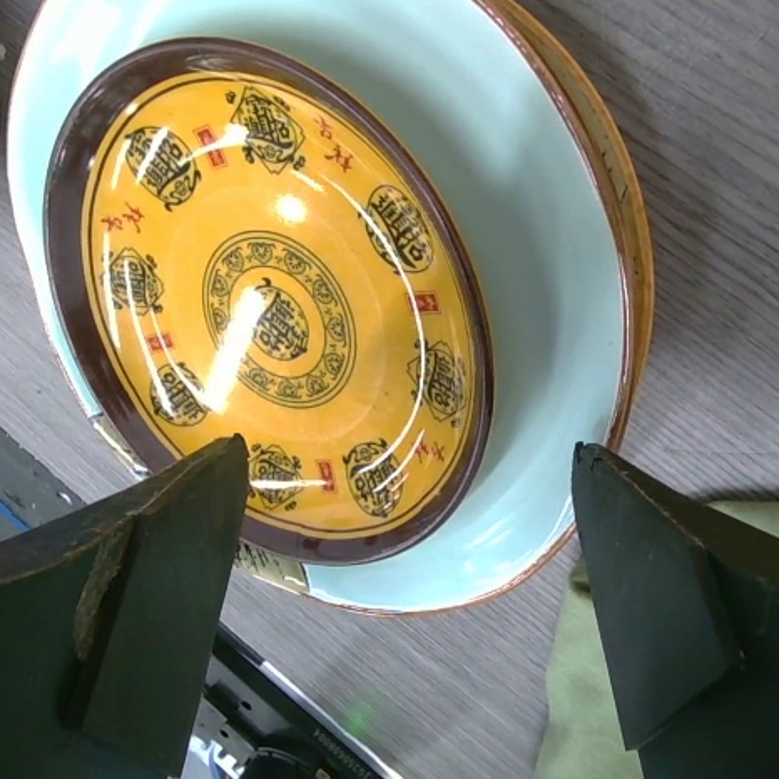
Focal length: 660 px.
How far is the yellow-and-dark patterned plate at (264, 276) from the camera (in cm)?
17.3
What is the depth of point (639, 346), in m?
0.143
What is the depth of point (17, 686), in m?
0.065
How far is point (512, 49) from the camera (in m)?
0.125
